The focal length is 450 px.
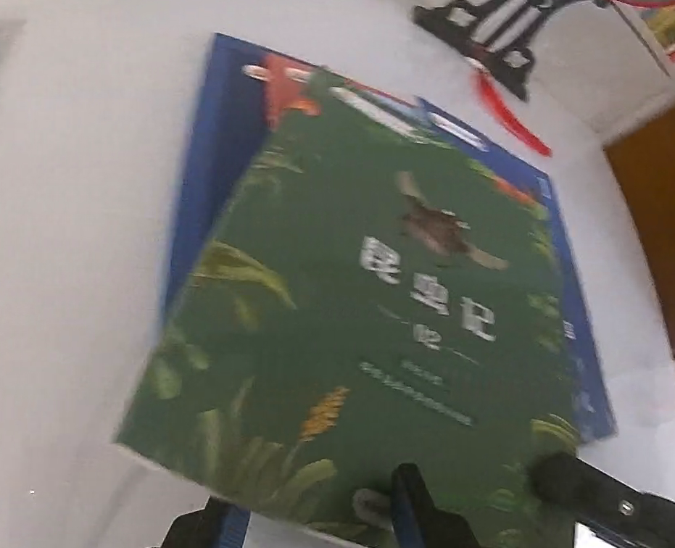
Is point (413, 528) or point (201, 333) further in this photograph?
point (201, 333)

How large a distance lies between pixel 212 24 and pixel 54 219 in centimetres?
17.1

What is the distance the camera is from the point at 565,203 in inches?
15.42

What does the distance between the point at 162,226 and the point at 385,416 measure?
0.359 feet

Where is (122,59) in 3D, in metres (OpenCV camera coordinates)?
(-0.107, -0.117, 0.195)

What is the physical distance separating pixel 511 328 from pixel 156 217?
15.1cm

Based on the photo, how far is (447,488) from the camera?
12.5cm

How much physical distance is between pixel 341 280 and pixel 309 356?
32 millimetres

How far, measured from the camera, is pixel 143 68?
0.198 metres

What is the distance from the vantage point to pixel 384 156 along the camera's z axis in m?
0.200

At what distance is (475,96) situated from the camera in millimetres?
384

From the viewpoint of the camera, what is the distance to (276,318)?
131 mm

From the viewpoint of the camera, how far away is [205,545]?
0.071 m

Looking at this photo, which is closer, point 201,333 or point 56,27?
point 201,333

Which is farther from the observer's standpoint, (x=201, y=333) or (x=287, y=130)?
(x=287, y=130)

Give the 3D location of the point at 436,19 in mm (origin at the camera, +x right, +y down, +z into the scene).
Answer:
(103, -269, 402)

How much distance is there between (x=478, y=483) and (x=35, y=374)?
0.493 ft

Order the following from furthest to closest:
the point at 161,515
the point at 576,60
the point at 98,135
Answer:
the point at 576,60 > the point at 98,135 > the point at 161,515

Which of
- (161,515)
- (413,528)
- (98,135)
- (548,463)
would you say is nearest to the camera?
(413,528)

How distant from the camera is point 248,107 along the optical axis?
0.211 m

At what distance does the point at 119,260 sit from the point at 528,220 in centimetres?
20.5

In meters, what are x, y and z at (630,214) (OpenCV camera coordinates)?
(0.427, -0.109, 0.552)

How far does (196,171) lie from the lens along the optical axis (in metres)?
0.180
